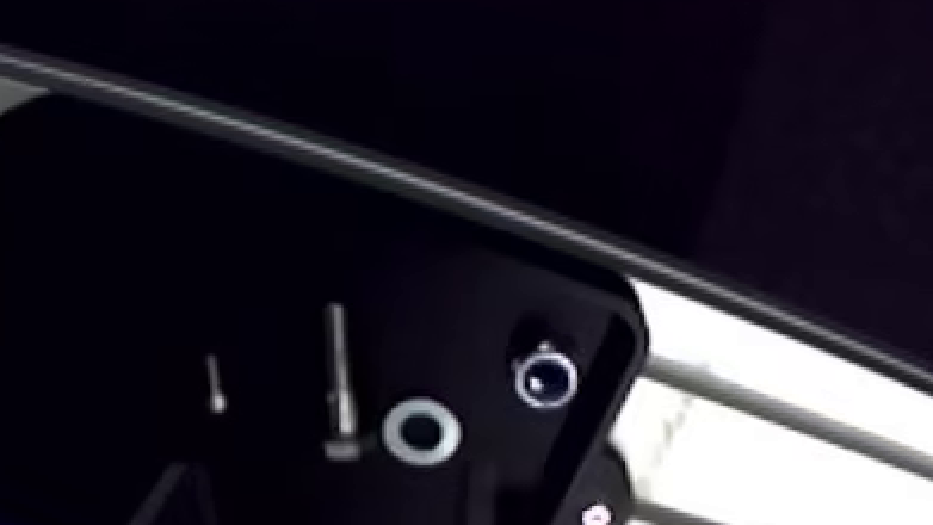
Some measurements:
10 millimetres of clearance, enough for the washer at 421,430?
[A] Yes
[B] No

B

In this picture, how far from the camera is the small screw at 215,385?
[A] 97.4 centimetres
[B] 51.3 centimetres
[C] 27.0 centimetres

C

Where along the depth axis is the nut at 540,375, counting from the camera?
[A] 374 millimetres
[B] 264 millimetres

B

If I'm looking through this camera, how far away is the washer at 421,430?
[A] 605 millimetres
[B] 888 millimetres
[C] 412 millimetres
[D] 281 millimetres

D

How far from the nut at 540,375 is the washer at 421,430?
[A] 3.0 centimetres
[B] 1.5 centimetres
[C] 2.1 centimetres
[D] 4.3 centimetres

D

